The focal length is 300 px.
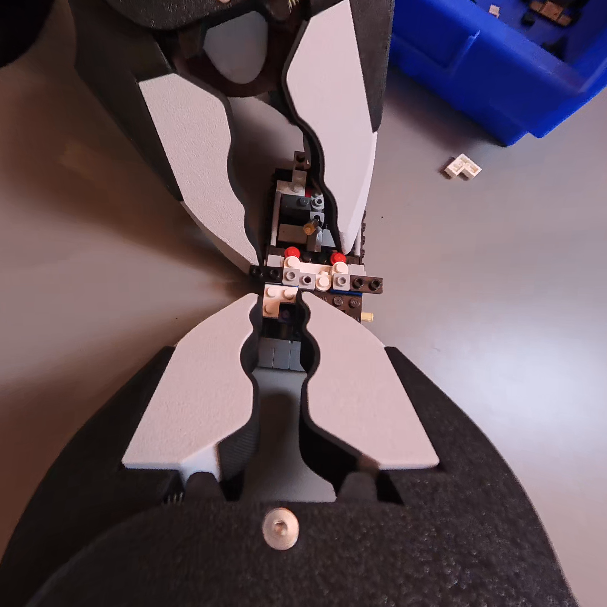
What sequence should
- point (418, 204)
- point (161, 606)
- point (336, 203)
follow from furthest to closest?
1. point (418, 204)
2. point (336, 203)
3. point (161, 606)

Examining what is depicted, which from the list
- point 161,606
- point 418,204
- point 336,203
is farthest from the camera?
point 418,204

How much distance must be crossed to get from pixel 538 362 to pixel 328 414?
160 millimetres

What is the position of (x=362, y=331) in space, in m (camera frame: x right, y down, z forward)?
(0.020, 0.010, 0.104)

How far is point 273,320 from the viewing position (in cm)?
14.9

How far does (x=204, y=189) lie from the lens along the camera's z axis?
0.12m

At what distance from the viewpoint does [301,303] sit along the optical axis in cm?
11.9

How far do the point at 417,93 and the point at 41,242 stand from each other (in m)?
0.25

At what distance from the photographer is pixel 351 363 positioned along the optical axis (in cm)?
9.0

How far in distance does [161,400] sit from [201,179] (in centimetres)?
8.8

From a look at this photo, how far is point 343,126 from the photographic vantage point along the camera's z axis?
0.12 m

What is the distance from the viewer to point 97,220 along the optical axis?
0.535 feet

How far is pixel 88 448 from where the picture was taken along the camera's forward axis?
0.201 ft

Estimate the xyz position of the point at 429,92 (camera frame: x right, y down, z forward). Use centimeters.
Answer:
(8.5, -14.4, 22.2)

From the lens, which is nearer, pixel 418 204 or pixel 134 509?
pixel 134 509

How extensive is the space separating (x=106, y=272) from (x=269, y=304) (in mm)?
92

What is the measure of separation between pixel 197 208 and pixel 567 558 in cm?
23.5

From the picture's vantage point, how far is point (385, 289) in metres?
0.18

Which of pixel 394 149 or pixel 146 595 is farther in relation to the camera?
pixel 394 149

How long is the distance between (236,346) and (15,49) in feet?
0.82

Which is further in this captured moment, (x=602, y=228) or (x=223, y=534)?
(x=602, y=228)

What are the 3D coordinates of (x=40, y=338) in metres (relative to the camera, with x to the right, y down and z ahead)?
(-0.131, 0.018, 0.141)

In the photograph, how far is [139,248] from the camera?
0.16 m
